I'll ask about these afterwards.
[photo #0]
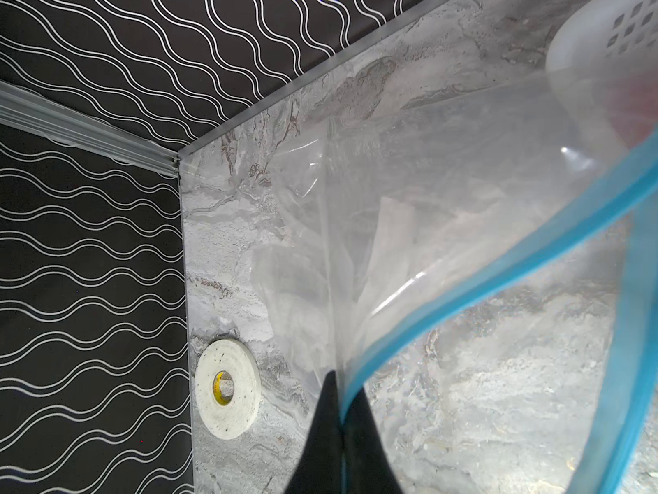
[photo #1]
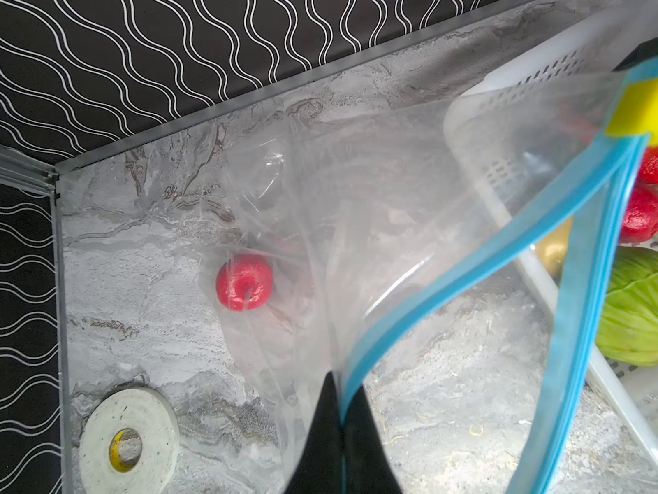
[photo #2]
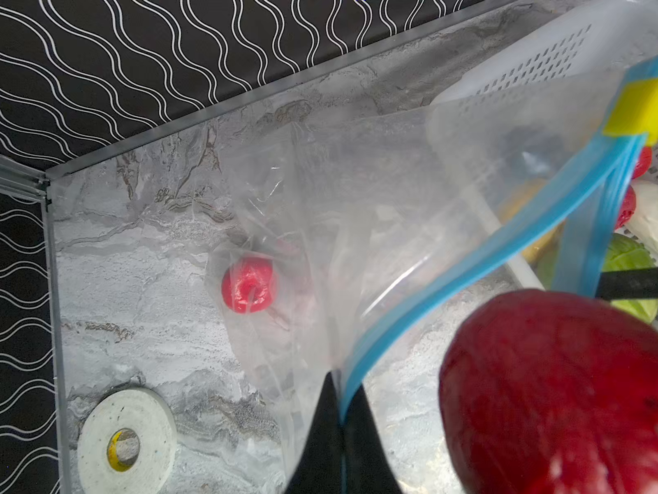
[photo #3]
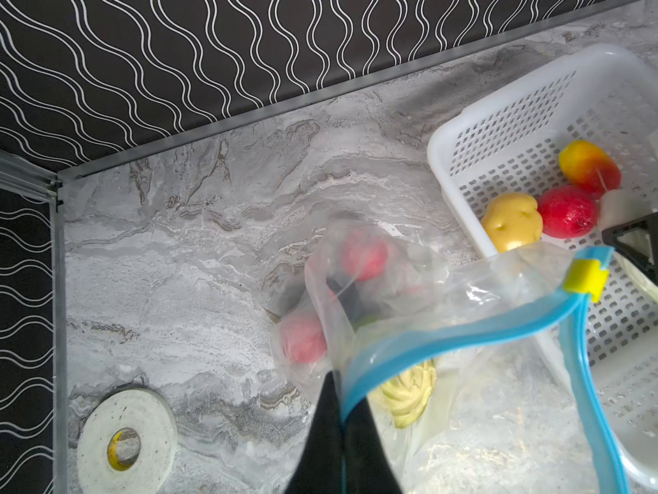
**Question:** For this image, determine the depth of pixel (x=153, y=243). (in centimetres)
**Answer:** 42.0 centimeters

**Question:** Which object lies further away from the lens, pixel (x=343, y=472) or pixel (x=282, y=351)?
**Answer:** pixel (x=282, y=351)

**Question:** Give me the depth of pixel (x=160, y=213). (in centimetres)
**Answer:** 42.9 centimeters

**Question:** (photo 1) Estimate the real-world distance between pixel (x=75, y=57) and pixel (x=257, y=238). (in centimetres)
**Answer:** 29.1 centimeters

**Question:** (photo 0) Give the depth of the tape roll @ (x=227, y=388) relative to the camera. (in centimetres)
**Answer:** 41.5 centimeters

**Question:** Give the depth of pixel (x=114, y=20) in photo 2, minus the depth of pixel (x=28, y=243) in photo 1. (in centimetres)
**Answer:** -13.2 centimeters

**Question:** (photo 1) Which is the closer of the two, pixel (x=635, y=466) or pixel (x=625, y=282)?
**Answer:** pixel (x=625, y=282)

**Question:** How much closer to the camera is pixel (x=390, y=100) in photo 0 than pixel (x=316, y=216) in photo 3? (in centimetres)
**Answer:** 6.6 centimeters

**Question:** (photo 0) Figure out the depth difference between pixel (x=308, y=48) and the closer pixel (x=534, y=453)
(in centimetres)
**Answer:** 15.4 centimeters

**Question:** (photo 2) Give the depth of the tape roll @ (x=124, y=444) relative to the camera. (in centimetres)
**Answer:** 36.1 centimeters

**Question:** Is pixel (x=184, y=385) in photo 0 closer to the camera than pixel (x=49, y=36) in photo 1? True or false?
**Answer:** false

